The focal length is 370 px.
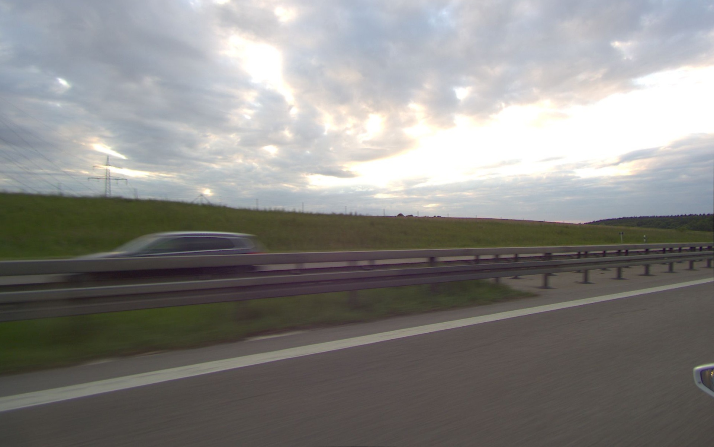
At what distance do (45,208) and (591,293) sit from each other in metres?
29.6

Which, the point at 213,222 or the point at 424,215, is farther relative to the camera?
the point at 424,215

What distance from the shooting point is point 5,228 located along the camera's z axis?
1973cm

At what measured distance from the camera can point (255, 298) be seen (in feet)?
17.8

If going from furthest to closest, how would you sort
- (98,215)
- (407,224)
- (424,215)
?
(424,215), (407,224), (98,215)

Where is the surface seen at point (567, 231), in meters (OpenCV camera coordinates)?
(28.11, 0.75, 49.63)

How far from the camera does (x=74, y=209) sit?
2376 cm

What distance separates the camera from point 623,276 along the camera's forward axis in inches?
502

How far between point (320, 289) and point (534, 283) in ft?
26.0

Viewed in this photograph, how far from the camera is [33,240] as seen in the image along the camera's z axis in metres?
18.7

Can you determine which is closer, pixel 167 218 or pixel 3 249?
pixel 3 249

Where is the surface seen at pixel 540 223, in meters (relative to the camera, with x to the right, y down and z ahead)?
(28.45, -0.46, 57.46)

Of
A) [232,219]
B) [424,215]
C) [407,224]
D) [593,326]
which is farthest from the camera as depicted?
[424,215]

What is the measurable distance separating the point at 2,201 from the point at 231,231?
14.3 metres

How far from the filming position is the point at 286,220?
2943 cm

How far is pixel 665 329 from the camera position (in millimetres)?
5661

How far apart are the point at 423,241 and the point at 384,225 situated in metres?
5.00

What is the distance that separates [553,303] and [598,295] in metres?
1.82

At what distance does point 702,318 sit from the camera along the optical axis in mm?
6442

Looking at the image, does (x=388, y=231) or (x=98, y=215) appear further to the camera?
(x=388, y=231)

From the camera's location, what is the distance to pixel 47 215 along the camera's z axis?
22.2m

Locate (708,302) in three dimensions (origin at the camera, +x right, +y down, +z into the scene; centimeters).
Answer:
(749, 157, 787)

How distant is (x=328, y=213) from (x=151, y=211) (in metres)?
17.0
